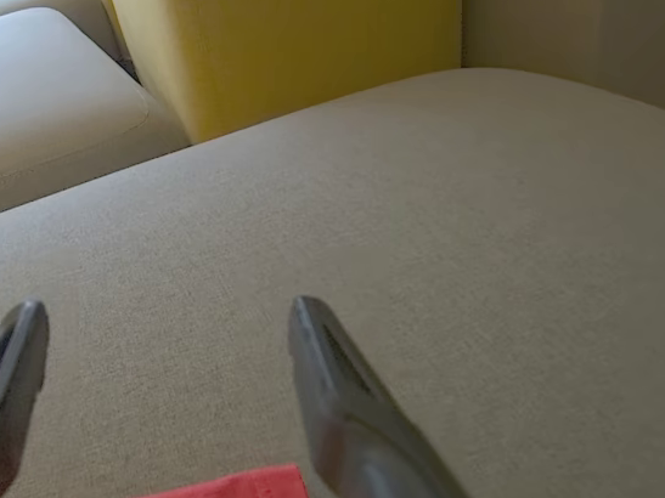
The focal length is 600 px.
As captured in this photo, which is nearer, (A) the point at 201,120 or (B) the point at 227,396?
(B) the point at 227,396

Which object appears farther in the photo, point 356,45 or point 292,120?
point 356,45

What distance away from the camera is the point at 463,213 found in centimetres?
36.4

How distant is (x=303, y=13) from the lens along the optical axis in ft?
2.128

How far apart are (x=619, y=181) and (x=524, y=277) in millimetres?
105

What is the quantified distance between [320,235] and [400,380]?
0.114 metres

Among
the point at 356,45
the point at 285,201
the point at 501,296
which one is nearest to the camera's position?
the point at 501,296

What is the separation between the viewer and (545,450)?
0.796ft

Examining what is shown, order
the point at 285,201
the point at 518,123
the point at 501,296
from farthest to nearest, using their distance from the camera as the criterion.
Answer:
the point at 518,123, the point at 285,201, the point at 501,296

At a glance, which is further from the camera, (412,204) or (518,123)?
(518,123)

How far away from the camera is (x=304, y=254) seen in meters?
0.338

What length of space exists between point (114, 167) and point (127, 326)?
1.442 feet

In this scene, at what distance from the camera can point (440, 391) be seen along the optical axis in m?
0.260

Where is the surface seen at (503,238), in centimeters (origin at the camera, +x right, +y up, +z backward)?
(8.3, 0.5, -34.2)

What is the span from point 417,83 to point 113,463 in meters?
0.451

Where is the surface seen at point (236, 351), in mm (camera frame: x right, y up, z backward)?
(-44, -48, -279)

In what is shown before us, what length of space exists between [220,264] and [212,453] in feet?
0.413

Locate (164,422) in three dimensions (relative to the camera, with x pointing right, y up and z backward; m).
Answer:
(-0.070, -0.075, -0.248)

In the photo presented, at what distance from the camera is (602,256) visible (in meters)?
0.325

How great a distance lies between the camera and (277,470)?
214 millimetres

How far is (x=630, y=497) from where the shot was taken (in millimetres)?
230

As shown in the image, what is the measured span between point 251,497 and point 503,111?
365 mm

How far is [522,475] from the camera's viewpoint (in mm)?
234
